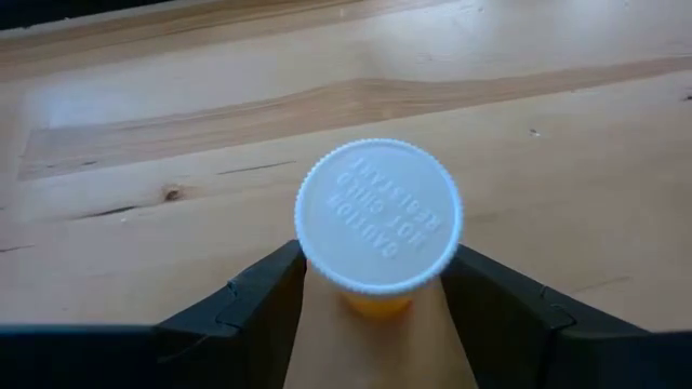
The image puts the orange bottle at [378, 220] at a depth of 5.3 cm.
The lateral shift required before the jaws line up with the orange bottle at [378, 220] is 0.5 cm left.
